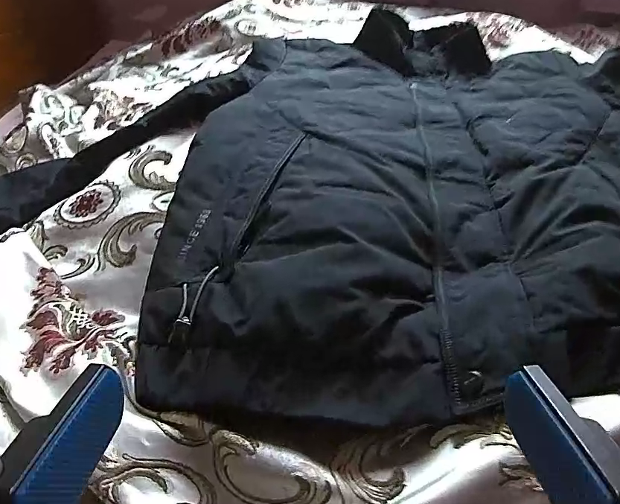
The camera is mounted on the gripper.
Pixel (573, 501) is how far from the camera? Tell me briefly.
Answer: Looks like 2.8 inches.
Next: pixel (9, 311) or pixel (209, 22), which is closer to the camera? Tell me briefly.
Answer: Pixel (9, 311).
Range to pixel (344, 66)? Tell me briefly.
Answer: Pixel (344, 66) sits about 26.1 inches away.
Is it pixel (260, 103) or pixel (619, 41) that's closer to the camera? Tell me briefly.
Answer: Pixel (260, 103) is closer.
